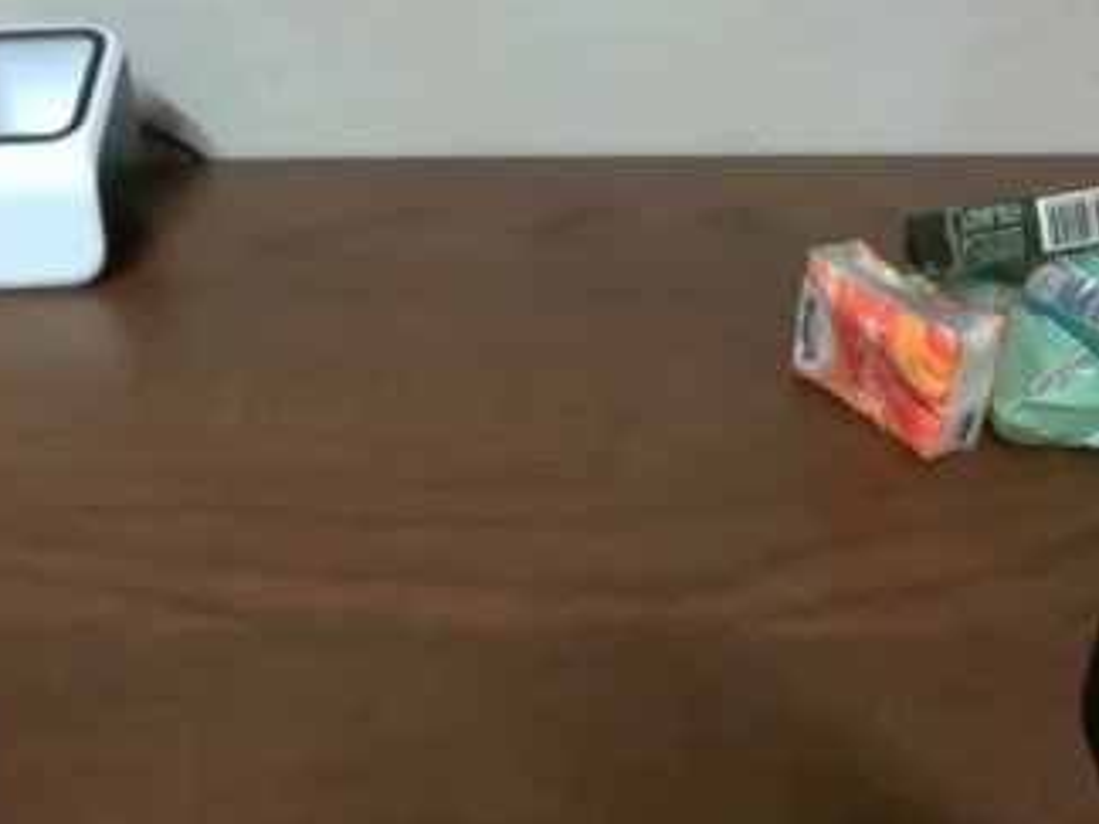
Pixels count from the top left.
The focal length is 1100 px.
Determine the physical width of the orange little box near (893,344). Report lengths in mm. 70
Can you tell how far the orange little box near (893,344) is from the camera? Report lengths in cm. 36.8
